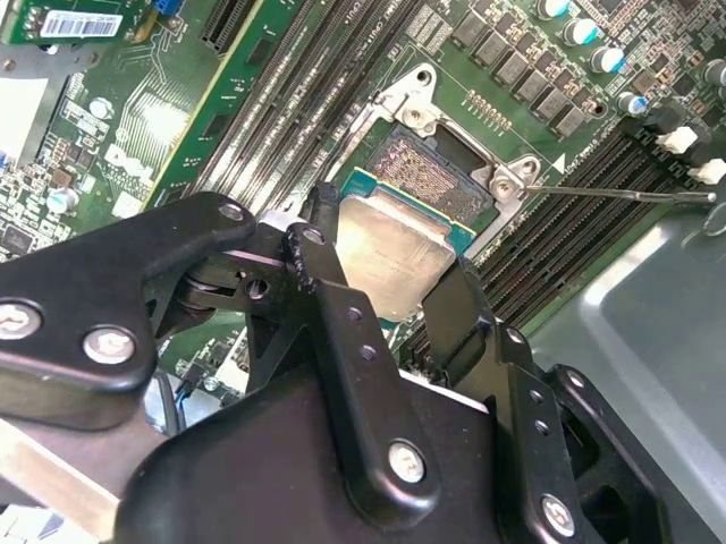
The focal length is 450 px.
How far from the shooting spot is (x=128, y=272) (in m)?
0.07

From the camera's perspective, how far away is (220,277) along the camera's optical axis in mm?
100

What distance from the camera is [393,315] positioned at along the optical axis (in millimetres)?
161

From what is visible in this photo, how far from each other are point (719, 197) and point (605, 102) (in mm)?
60

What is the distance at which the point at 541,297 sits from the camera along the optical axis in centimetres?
21.0

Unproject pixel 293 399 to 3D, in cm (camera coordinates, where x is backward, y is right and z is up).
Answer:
(-7.0, -1.0, -2.0)

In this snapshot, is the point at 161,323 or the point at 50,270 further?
the point at 161,323

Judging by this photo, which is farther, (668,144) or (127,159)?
(127,159)

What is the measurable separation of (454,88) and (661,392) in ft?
0.43

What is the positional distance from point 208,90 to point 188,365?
0.15m

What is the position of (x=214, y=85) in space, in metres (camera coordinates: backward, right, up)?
(-0.138, -0.045, 0.057)

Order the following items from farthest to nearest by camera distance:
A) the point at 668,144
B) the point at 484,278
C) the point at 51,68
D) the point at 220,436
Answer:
the point at 484,278 > the point at 668,144 > the point at 51,68 > the point at 220,436

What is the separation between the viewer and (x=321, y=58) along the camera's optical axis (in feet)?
0.53

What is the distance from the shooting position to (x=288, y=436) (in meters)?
0.06

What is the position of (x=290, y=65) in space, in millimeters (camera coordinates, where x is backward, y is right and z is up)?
(-163, -25, 75)

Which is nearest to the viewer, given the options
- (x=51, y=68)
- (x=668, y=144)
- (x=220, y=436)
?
(x=220, y=436)

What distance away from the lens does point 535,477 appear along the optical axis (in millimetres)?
71

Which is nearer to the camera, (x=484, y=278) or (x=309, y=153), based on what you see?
(x=309, y=153)

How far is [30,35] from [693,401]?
0.701 ft

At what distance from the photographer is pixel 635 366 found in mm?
169

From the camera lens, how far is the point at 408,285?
0.15 meters

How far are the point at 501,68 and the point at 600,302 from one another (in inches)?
4.42

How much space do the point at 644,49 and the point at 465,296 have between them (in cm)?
11.7
